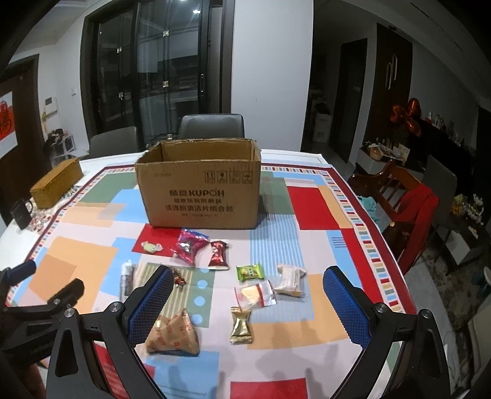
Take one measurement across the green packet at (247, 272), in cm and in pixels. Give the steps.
Physical size ≈ 4.4 cm
Edges: (237, 274), (263, 270)
Size in pixels = √((263 - 237)² + (274 - 270)²) = 26 px
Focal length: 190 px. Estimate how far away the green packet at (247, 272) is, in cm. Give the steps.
Depth = focal length × physical size / size in pixels = 190 × 4.4 / 26 = 32.2 cm
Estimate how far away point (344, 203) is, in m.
0.480
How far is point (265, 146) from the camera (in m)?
1.496
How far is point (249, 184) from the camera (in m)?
0.322
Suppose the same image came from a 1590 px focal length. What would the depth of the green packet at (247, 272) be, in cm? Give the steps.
Depth = focal length × physical size / size in pixels = 1590 × 4.4 / 26 = 269.1 cm
